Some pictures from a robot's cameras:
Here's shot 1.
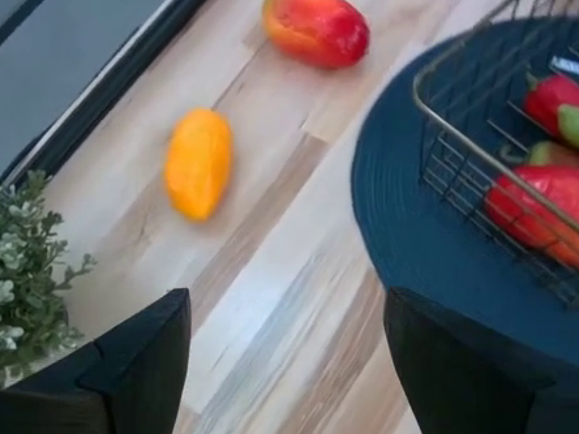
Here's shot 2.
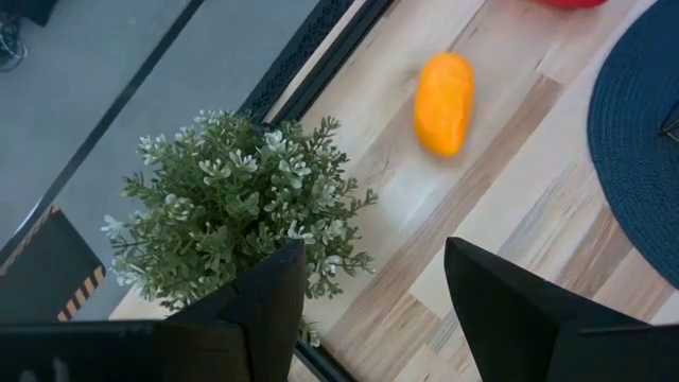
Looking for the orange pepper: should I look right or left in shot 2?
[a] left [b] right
b
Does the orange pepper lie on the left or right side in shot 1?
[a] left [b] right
a
